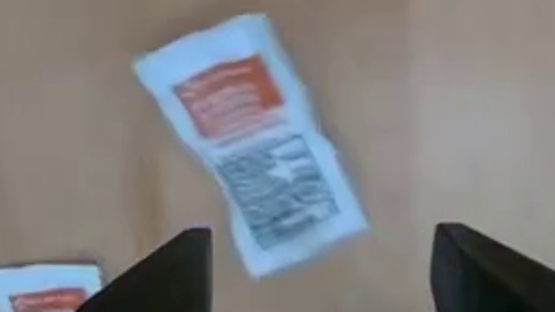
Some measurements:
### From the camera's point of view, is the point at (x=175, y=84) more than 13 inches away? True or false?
false

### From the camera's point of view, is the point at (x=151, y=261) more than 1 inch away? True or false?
true

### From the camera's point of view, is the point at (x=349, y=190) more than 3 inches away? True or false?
true

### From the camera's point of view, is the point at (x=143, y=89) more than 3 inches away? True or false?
true

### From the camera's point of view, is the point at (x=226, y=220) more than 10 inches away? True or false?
false

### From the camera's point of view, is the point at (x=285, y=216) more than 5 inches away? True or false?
true

